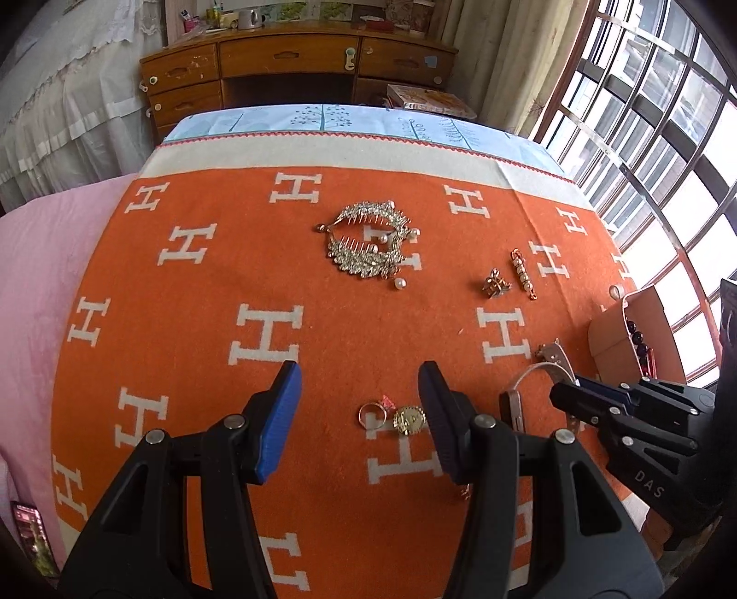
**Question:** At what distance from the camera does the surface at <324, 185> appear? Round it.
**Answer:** about 26 centimeters

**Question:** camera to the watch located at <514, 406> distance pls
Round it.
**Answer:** about 15 centimeters

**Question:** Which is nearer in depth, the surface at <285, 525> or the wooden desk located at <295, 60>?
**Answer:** the surface at <285, 525>

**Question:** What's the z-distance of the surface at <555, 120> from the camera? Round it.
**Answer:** about 62 centimeters

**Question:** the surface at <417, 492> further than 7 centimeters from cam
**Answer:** yes

